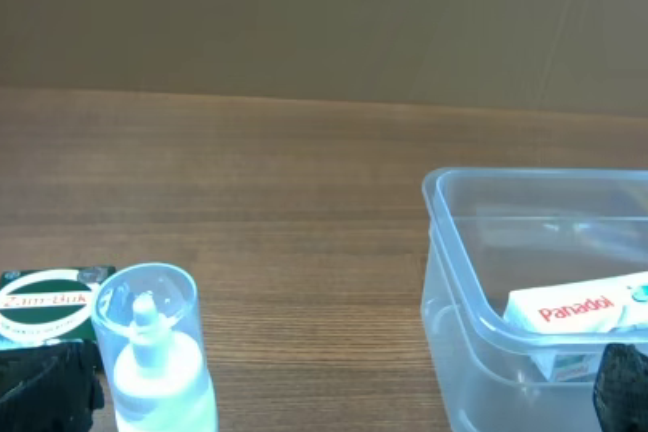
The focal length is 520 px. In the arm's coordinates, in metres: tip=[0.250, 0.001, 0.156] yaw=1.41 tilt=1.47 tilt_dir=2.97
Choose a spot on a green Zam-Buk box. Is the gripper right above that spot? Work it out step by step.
Green Zam-Buk box: at (36, 313)
Where the gripper would land: below the picture
Error right in the picture ~ -0.159 m
Error up in the picture ~ 0.137 m
Picture right, in the arm's axes = (cos(yaw), sin(yaw)) = (cos(1.41), sin(1.41)) = (0.160, 0.987)
Picture up, in the arm's axes = (-sin(yaw), cos(yaw)) = (-0.987, 0.160)
Move = error right * picture right + error up * picture up = -0.159 * (0.160, 0.987) + 0.137 * (-0.987, 0.160) = (-0.161, -0.135) m
Goal = tip + move = (0.250, 0.001) + (-0.161, -0.135) = (0.089, -0.134) m
Distance to move = sqrt((-0.161)**2 + (-0.135)**2) = 0.210 m
Lined up (within 0.02 m)? 0.210 >= 0.02, so no
